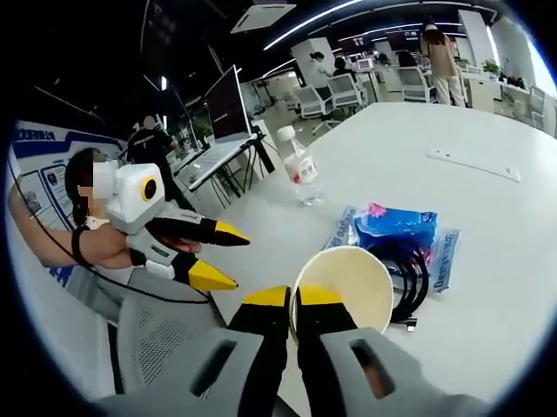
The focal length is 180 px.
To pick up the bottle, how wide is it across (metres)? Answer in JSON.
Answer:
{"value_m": 0.06}
